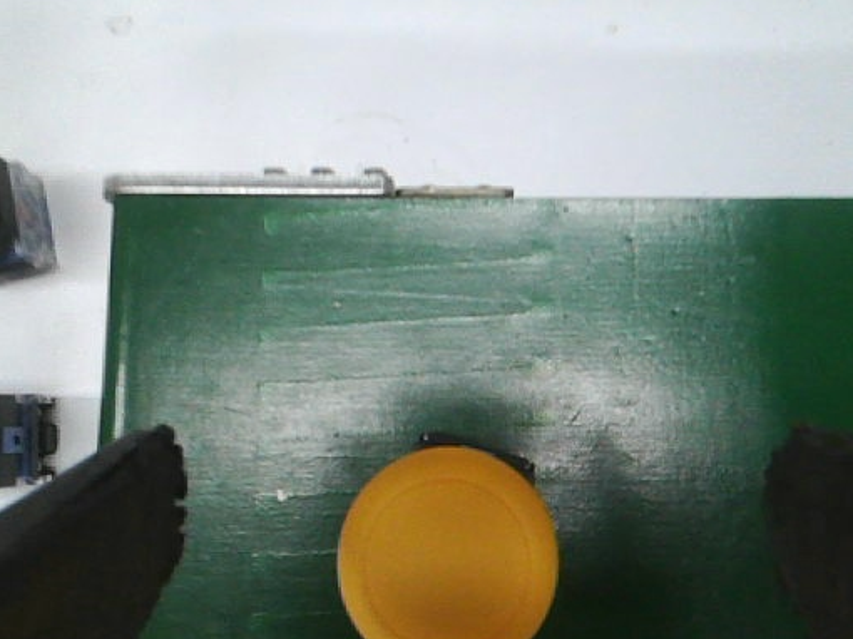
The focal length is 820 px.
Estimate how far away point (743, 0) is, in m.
0.306
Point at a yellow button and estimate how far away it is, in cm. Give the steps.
Position in the image: (447, 554)
Edge pixels: (338, 561), (557, 561)
Size in pixels = 557 - 338 = 219 px
True size ≈ 3.9 cm
Depth = focal length * true size / size in pixels = 820 * 3.9 / 219 = 14.6 cm
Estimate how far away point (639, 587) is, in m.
0.209
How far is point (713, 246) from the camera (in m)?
0.222
